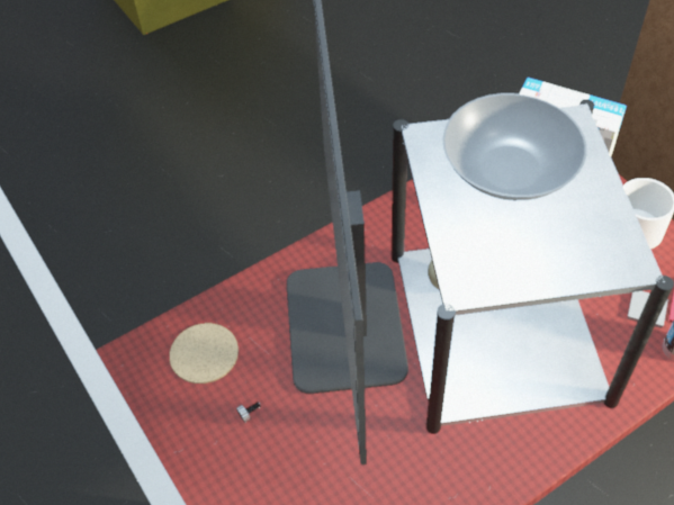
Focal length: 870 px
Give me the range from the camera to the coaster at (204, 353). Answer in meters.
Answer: 1.31
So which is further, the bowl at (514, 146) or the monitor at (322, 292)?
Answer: monitor
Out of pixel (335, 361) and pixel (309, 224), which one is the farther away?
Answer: pixel (309, 224)
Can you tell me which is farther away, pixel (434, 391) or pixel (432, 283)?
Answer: pixel (432, 283)
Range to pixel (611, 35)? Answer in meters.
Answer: 2.66
